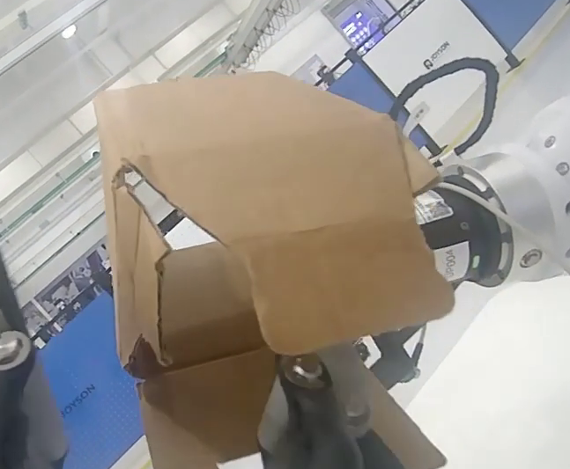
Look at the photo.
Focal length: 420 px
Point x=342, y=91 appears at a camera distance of 3.9 m.
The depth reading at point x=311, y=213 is 0.1 m.
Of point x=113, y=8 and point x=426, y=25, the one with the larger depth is point x=113, y=8.
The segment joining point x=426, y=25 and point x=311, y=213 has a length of 4.7 m.
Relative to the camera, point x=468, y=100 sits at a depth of 4.3 m.
